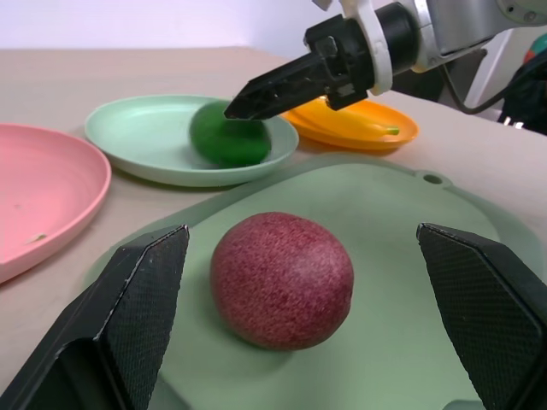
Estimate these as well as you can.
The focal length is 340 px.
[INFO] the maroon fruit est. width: 2.2 inches.
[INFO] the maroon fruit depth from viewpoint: 4.8 inches.
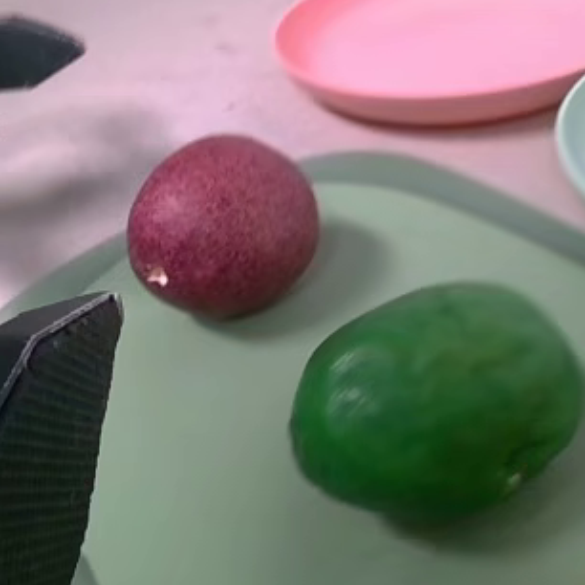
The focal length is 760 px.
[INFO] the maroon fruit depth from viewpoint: 9.1 inches.
